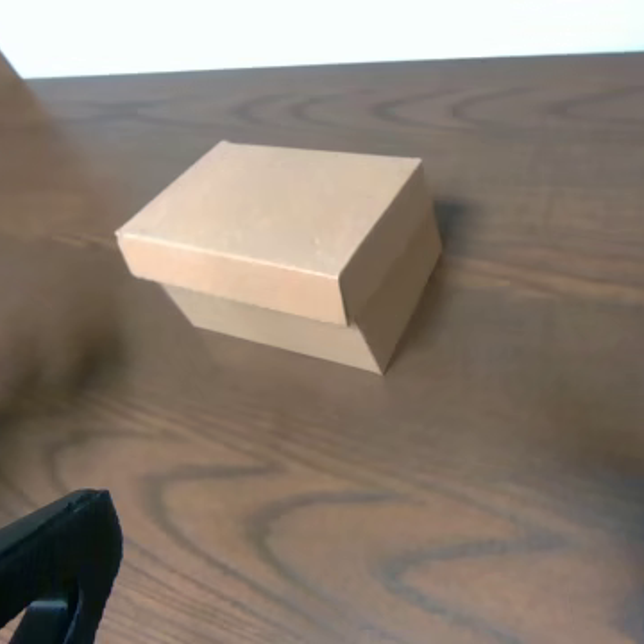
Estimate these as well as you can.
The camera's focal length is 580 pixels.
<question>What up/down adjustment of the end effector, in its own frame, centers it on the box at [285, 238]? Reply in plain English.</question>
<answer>The gripper's vertical error to the box at [285, 238], expressed in its own frame, is 1.6 inches down.</answer>
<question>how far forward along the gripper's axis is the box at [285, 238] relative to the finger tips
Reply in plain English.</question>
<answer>For the fingertips to be even with the box at [285, 238], the arm must advance 11.9 inches.</answer>
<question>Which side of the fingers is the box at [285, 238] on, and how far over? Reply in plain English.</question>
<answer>Taken left-right from the claw, the box at [285, 238] is located 2.8 inches left.</answer>
